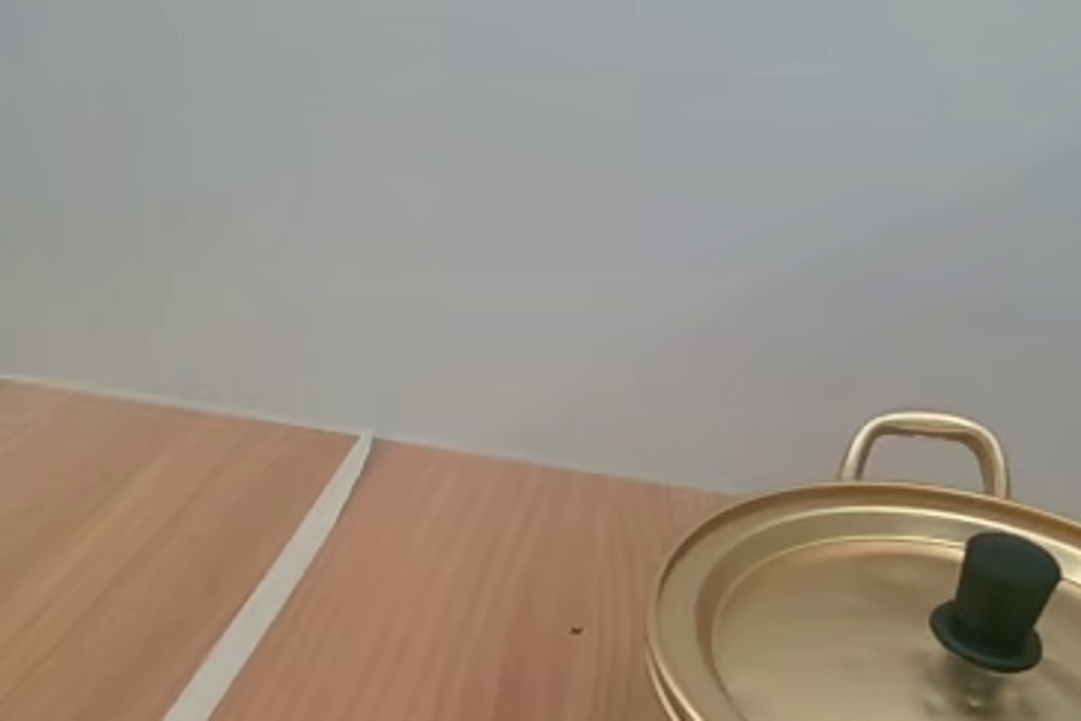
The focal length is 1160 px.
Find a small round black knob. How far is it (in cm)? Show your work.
Location: (1005, 588)
Edges: (972, 663), (1032, 543)
Apparent size = sqrt((1032 - 972)**2 + (663 - 543)**2) = 134 px
Physical size ~ 3.2 cm
Depth = focal length * physical size / apparent size = 1160 * 3.2 / 134 = 27.7 cm
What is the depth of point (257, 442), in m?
0.488
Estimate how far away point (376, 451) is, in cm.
49.7
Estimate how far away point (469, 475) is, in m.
0.488
